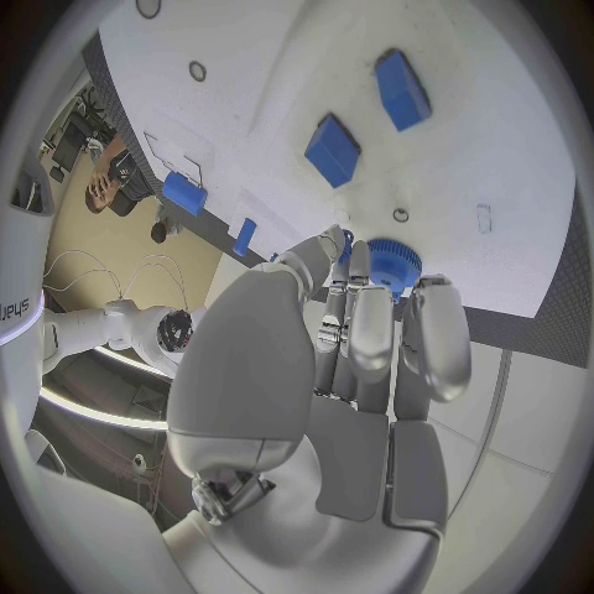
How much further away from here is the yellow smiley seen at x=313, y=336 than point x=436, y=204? There isn't a yellow smiley in this view.
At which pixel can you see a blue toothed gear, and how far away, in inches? x=394, y=264, 5.0 inches
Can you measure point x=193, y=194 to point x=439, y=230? Roughly 10.4 inches.
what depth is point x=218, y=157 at Roughly 4.9 inches.
